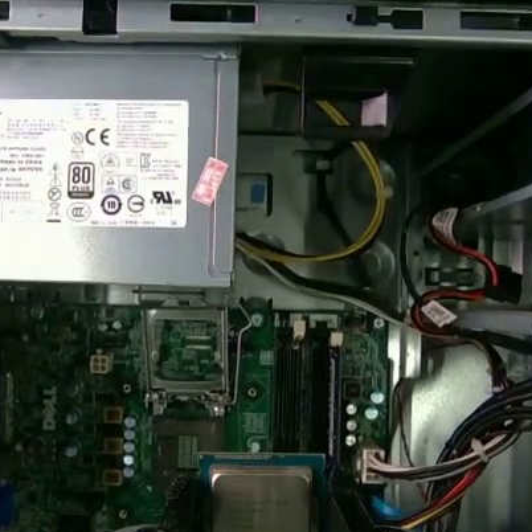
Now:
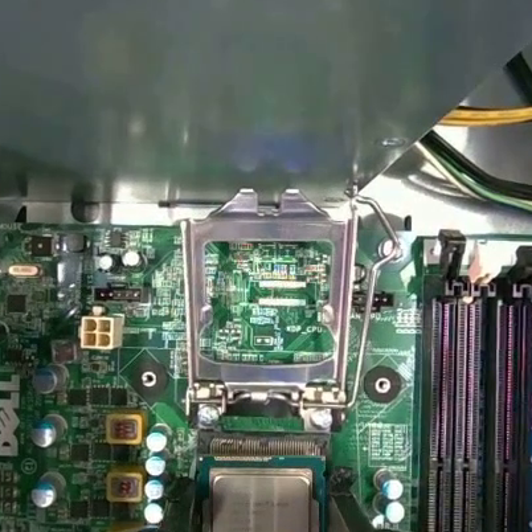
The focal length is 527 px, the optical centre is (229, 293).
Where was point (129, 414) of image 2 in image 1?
[115, 407]
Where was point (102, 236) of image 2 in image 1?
[101, 311]
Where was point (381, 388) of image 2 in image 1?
[252, 394]
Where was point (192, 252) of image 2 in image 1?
[147, 325]
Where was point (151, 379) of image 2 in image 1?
[127, 388]
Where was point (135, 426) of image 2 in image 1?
[119, 414]
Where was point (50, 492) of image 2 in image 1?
[74, 449]
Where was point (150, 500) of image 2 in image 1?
[126, 452]
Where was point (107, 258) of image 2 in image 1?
[104, 325]
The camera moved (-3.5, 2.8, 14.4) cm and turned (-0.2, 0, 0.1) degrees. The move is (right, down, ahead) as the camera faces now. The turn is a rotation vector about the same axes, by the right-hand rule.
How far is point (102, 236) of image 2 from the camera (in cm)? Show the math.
In image 1: (101, 311)
Lens distortion: small
Corrected for the turn = (101, 311) rotated by (0.2, 0, -0.1) degrees = (101, 309)
Parallax in y = 309 - 236 = 73 px
Pixels from centre = 309 - 293 = 16 px
Depth = (focal length * move down - pixels from centre * move ahead) / parallax = (527 * 2.8 - 16 * 14.4) / 73 = (1475.6 - 230.4) / 73 = 1245.2 / 73 = 17.1 cm
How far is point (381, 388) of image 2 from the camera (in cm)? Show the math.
In image 1: (252, 394)
Lens distortion: small
Corrected for the turn = (252, 394) rotated by (0.2, 0, -0.1) degrees = (252, 392)
Parallax in x = 252 - 381 = -129 px
Pixels from centre = 252 - 229 = 23 px
Depth = (focal length * move right - pixels from centre * move ahead) / parallax = (527 * (-3.5) - 23 * 14.4) / (-129) = (-1844.5 - 331.2) / (-129) = -2175.7 / (-129) = 16.9 cm
